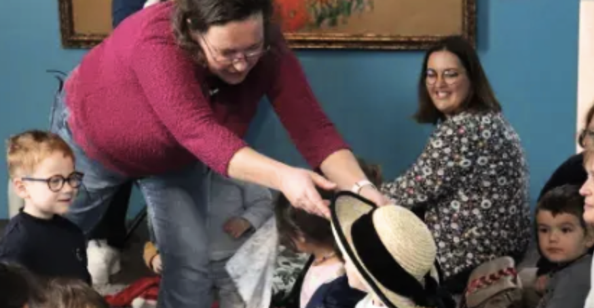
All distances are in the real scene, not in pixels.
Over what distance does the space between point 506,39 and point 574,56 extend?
0.21 m

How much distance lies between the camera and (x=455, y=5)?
157 inches

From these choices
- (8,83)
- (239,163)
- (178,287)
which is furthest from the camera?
(8,83)

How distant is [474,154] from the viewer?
3246 millimetres

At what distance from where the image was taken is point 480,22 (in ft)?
13.1

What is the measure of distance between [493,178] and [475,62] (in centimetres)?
30

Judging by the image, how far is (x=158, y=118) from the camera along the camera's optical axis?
2756mm

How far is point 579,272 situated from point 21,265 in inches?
54.4

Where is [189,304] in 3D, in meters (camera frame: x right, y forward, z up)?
(-0.25, 3.02, -0.35)

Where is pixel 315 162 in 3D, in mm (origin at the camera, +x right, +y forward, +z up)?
(39, 2816, -18)

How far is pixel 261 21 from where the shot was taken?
2.56m

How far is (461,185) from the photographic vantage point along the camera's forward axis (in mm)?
3259

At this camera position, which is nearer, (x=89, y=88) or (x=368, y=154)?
(x=89, y=88)

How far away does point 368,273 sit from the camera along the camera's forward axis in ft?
7.81

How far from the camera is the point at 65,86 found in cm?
304

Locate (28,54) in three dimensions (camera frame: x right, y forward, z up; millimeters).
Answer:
(-801, 3911, 297)

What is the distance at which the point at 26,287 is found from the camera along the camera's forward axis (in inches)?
105

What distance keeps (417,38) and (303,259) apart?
1.26 meters

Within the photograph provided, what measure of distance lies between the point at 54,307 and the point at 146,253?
43cm

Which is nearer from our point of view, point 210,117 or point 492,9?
point 210,117

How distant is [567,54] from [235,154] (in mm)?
1684

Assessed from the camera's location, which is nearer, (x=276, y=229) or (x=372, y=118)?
(x=276, y=229)

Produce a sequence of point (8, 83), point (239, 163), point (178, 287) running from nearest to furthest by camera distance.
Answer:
point (239, 163), point (178, 287), point (8, 83)
